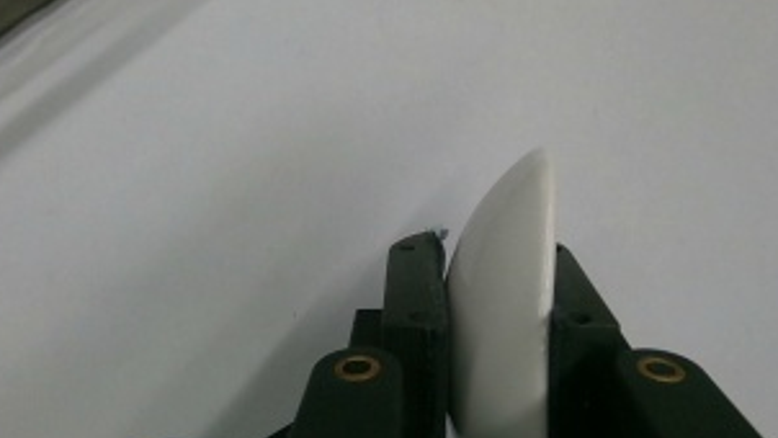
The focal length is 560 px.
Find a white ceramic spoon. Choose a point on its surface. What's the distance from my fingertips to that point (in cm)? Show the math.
Where the fingertips would meet: at (472, 282), depth ≈ 11.4 cm
White ceramic spoon: at (503, 261), depth ≈ 8.7 cm
Ahead = object depth - fingertip depth = 8.7 - 11.4 = -2.7 cm
Right of the fingertips ≈ 0.3 cm
Down from the fingertips ≈ -0.5 cm
Total distance = sqrt(ahead^2 + right^2 + down^2) = sqrt((-2.7)^2 + 0.3^2 + (-0.5)^2) = 2.8 cm
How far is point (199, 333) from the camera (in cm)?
13.0
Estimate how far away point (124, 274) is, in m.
0.13
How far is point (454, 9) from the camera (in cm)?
17.9
